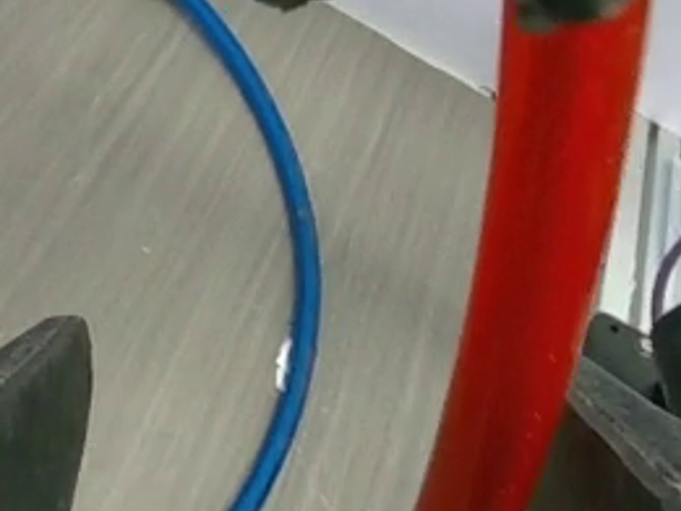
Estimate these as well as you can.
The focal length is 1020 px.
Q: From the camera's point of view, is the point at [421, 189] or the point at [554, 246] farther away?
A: The point at [421, 189]
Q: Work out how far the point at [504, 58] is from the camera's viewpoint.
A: 8.6 centimetres
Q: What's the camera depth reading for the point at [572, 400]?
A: 11.4 centimetres
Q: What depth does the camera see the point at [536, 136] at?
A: 8.7 centimetres
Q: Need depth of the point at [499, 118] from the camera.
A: 8.9 centimetres
